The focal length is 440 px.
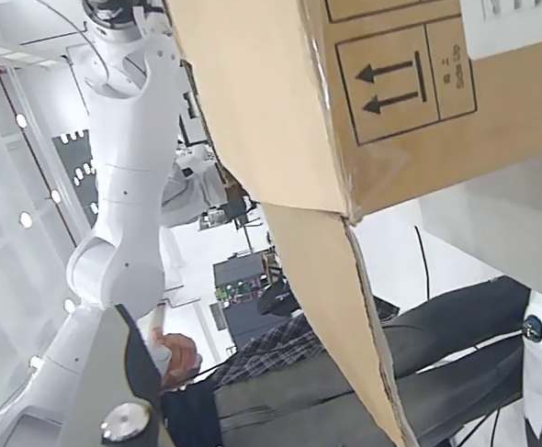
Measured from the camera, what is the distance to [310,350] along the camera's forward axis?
3.105ft

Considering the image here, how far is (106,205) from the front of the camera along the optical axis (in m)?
0.614

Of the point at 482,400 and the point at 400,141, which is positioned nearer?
the point at 400,141

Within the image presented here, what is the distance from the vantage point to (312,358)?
3.059 feet

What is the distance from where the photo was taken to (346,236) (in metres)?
0.157

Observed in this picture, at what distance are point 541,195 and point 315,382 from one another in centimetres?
74.0

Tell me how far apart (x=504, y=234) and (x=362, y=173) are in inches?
9.59

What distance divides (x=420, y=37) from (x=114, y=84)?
1.618 feet

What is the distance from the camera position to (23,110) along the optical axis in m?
6.561

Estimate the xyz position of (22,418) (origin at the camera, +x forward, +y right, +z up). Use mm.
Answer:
(564, -304, -238)

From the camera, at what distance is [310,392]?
35.73 inches

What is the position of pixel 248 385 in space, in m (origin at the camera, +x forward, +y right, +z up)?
(0.932, -0.058, -0.346)

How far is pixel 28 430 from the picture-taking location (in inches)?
21.88

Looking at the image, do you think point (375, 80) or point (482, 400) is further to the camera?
point (482, 400)

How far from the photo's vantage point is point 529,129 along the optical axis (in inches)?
5.80

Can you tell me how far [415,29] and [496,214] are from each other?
24.3 centimetres

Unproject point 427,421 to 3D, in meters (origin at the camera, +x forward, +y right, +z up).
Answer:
(0.824, 0.309, -0.409)

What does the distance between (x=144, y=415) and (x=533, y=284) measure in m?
0.312

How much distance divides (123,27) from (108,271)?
0.286 meters

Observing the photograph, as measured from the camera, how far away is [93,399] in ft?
0.315
